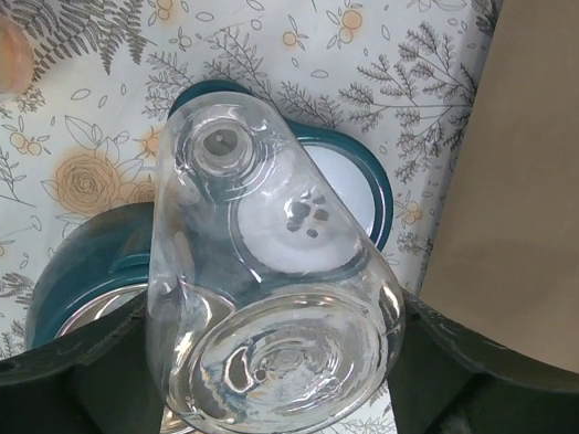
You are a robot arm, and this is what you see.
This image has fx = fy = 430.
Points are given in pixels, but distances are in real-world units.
[INFO] the spot at pixel (x=260, y=94) → the spot at pixel (x=473, y=75) length: 15.0 cm
[INFO] the spot at pixel (x=473, y=75) camera range: 30.5 cm
[INFO] estimated depth of the spot at pixel (x=97, y=85): 26.7 cm
